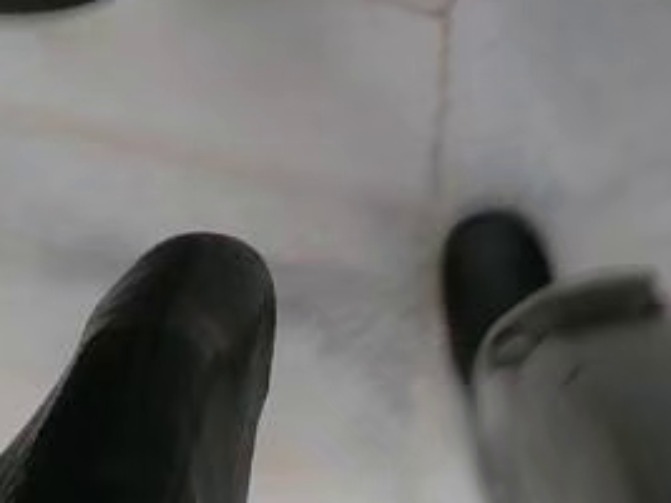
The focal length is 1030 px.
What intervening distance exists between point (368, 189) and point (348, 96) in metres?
0.057

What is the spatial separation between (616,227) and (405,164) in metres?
0.134

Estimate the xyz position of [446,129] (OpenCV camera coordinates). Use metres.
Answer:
(0.066, -0.072, 0.602)

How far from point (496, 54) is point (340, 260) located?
155mm

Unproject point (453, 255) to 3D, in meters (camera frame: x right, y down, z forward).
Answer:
(0.071, 0.003, 0.605)

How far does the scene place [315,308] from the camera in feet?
2.045

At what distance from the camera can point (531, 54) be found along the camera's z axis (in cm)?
59.4

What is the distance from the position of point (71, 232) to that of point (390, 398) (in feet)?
0.717

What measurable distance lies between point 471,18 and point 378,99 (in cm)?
7.3

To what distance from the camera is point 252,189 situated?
0.614m

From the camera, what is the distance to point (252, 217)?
0.617m

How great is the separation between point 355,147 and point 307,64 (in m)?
0.057

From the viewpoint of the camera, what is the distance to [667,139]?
0.600 metres

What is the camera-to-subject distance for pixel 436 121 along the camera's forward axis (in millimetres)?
602

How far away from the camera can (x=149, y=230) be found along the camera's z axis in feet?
2.048

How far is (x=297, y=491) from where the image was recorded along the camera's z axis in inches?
25.33

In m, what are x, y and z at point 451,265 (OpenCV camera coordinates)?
(0.070, 0.009, 0.607)

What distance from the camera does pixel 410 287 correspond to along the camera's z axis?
61.9 cm
